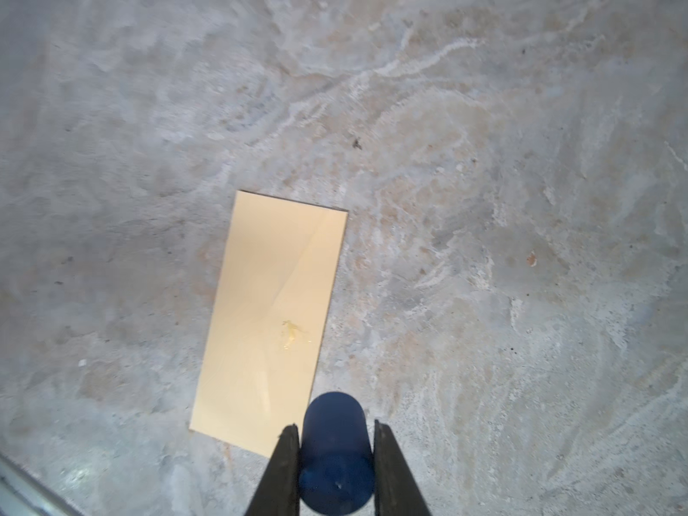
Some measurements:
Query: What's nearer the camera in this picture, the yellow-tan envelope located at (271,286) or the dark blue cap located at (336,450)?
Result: The dark blue cap, it seems.
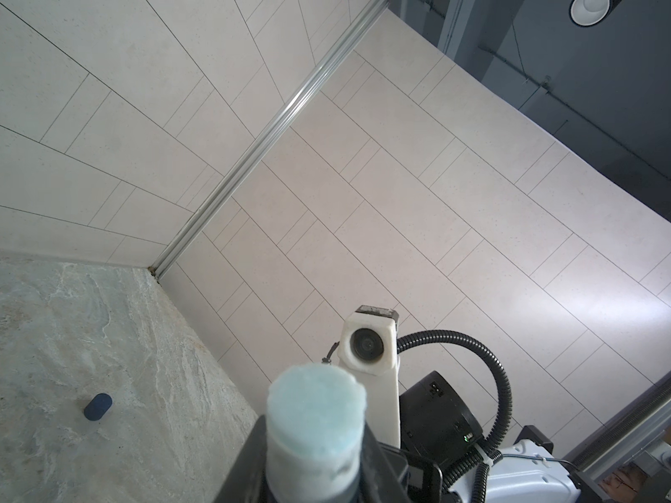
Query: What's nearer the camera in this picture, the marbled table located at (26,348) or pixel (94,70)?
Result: The marbled table located at (26,348), it seems.
